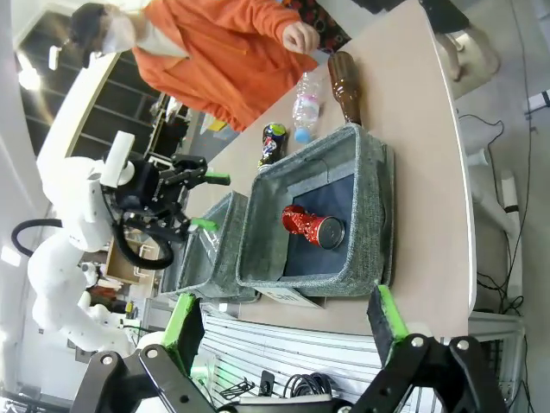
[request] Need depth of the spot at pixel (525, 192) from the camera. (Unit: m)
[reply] 0.89 metres
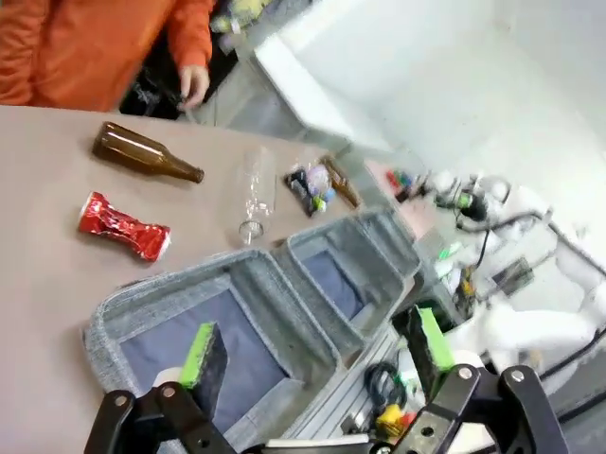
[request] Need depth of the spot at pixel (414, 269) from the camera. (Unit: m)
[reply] 1.05 metres
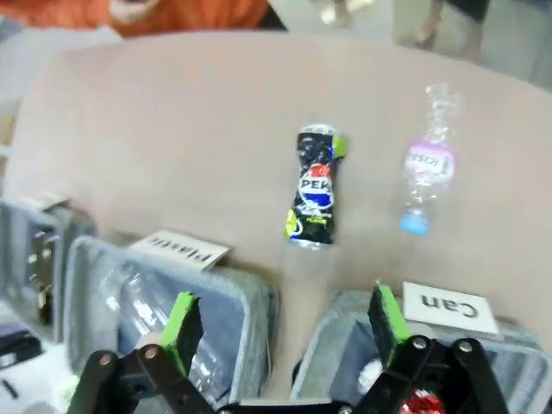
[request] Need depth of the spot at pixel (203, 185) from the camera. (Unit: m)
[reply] 0.41 metres
